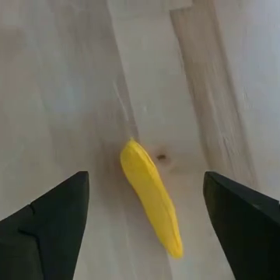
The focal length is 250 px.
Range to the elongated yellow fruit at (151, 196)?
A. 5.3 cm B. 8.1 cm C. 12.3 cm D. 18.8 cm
C

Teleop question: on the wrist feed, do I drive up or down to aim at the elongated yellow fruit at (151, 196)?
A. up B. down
B

